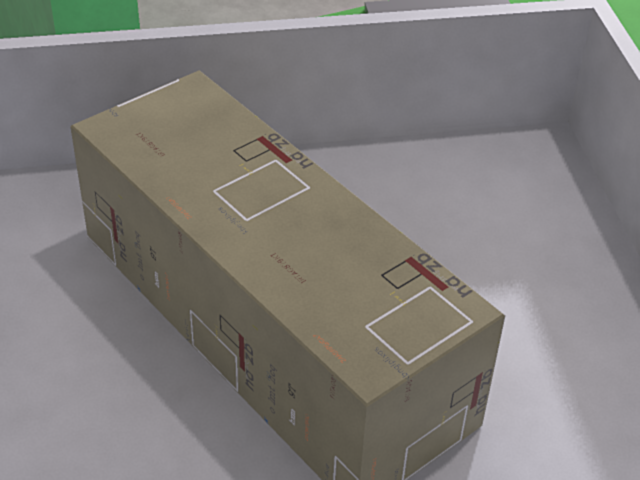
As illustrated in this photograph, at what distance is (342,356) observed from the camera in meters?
0.400

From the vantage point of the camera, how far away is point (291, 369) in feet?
1.377

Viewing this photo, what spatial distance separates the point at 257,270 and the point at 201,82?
0.407 feet

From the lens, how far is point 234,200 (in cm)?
45.8

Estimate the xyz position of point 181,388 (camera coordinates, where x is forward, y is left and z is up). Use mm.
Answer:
(474, 58, -62)

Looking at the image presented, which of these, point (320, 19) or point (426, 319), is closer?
point (426, 319)

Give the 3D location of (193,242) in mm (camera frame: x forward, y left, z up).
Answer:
(441, 49, -1)

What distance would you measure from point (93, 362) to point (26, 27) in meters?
1.421

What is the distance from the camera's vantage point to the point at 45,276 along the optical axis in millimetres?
519

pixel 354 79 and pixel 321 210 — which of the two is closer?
pixel 321 210

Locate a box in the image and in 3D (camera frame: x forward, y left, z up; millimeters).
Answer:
(287,282), at (425, 12, -16)

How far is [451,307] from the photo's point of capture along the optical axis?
41.9cm

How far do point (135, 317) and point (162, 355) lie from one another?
0.026 m

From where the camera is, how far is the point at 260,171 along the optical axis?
1.547 feet

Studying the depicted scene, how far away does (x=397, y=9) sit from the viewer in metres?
0.687

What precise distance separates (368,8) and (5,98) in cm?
24.2

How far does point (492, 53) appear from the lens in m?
0.575

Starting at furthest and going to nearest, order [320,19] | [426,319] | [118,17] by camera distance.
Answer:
[118,17]
[320,19]
[426,319]
